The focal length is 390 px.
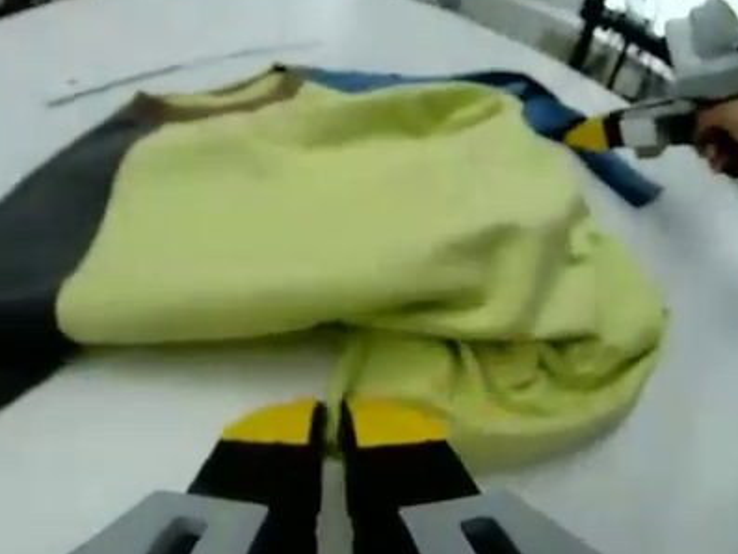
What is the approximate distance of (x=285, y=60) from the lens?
315 millimetres

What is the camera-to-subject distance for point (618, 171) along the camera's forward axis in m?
0.299

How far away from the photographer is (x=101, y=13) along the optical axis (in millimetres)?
386

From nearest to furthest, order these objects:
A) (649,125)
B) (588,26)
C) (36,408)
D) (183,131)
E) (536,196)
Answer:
(36,408), (536,196), (183,131), (649,125), (588,26)

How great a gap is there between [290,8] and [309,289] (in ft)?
1.715

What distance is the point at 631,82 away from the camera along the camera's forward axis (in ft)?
5.195

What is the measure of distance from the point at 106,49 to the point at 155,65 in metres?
0.099

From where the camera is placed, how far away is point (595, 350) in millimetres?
134

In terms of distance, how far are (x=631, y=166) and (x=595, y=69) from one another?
166.4 centimetres

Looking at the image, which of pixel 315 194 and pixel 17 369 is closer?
pixel 17 369

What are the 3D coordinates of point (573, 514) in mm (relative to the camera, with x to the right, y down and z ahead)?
(76, 88, 111)

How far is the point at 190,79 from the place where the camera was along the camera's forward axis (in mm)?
263

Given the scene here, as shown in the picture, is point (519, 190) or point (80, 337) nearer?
point (80, 337)

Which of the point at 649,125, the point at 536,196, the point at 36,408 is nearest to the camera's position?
the point at 36,408

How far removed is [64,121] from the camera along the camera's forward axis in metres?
0.199

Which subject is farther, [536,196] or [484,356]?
[536,196]

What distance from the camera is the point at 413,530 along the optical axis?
6.1cm

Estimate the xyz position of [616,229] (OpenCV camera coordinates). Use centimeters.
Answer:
(17.4, -2.8, 23.7)

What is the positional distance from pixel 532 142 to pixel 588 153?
0.147 metres

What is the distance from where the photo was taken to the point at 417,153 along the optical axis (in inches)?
7.61

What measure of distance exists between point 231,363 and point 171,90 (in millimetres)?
229

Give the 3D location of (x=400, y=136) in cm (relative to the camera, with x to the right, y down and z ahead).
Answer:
(2.0, -8.5, 23.1)

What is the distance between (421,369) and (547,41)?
2.125m
